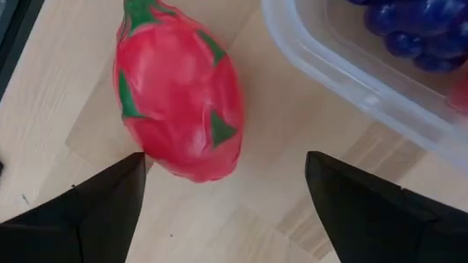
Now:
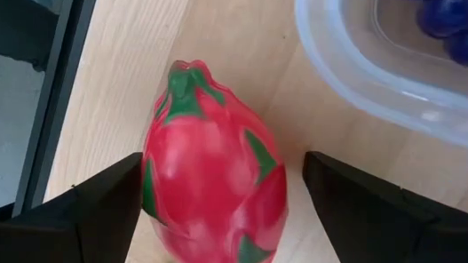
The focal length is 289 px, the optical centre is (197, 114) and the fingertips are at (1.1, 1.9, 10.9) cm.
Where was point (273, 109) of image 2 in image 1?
[232, 52]
